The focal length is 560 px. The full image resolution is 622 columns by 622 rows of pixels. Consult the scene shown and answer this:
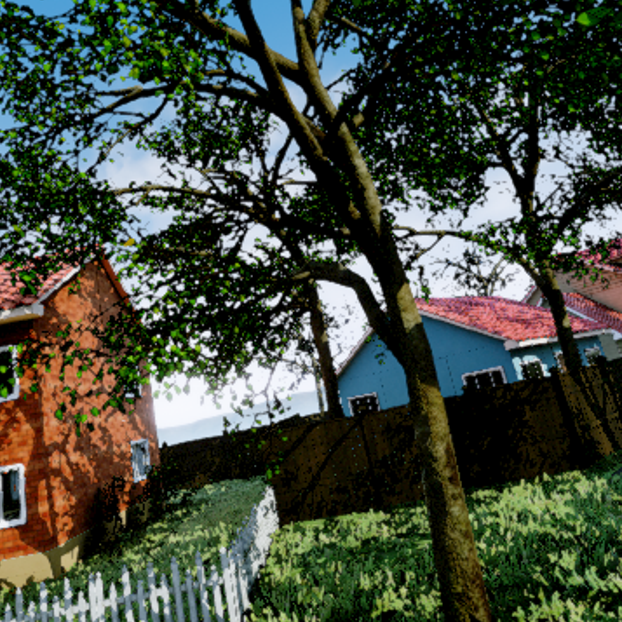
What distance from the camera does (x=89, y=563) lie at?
14519 millimetres

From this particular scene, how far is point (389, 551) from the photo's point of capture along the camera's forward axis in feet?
36.6

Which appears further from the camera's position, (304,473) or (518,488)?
(304,473)

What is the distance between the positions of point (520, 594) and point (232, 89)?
30.5 feet

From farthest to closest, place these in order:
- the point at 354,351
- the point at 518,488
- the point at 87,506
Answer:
the point at 354,351 → the point at 87,506 → the point at 518,488

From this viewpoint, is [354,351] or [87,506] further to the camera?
[354,351]

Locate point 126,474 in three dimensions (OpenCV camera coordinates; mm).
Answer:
(-6453, 5516, 19761)

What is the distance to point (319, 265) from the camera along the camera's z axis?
35.4 feet

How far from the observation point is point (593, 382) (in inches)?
677

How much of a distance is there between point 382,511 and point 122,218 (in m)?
10.2

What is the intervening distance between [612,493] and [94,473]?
536 inches

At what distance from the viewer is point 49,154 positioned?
9.04 meters

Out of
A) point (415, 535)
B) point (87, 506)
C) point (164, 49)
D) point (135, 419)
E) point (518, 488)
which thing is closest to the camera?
point (164, 49)

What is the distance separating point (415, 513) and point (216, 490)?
44.1 ft

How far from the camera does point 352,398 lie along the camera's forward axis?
30328 mm

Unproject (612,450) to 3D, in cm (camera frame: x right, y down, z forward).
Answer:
(838, 375, 1678)

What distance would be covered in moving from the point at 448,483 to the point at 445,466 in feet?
0.68

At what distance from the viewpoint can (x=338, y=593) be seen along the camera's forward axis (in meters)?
8.85

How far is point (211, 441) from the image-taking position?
94.0 ft

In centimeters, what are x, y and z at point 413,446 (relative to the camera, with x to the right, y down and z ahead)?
(269, 351, 1573)

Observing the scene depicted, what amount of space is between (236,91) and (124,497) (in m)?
14.6

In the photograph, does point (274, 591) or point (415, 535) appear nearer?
point (274, 591)

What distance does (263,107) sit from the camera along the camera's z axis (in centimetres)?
983
